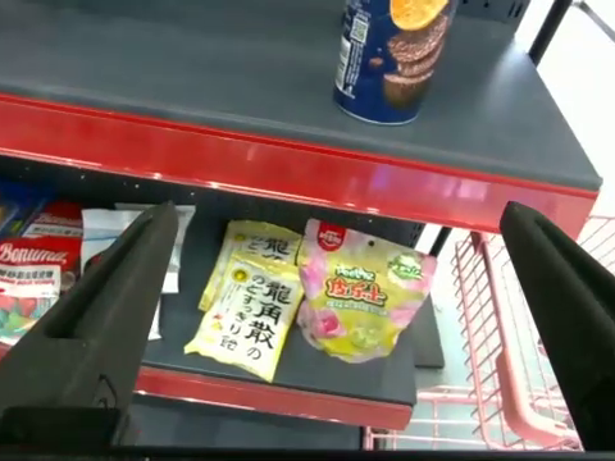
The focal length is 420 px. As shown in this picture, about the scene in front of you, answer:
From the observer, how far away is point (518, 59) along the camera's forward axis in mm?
412

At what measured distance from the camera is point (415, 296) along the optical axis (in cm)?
52.2

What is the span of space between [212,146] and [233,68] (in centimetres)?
8.9

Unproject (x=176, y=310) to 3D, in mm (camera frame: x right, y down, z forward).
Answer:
(-198, 122, 633)

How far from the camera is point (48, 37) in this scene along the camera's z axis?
1.080 feet

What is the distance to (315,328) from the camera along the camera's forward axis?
591 mm

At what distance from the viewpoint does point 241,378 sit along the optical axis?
57.5 centimetres

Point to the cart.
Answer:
[474,346]

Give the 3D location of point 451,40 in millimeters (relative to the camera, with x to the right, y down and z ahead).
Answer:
(145, -192, 426)

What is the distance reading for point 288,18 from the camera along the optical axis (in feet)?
1.372

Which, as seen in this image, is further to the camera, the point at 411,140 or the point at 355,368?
the point at 355,368

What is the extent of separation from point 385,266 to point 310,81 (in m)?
0.270

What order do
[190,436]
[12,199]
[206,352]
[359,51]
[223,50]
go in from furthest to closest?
[190,436] > [12,199] > [206,352] > [223,50] > [359,51]

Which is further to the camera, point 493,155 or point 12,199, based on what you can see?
point 12,199

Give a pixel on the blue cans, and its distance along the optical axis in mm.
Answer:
[390, 51], 259 mm

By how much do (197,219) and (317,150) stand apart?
523 mm

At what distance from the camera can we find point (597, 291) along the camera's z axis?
0.307 feet

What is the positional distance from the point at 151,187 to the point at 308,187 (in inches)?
20.35

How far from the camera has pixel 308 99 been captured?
305mm
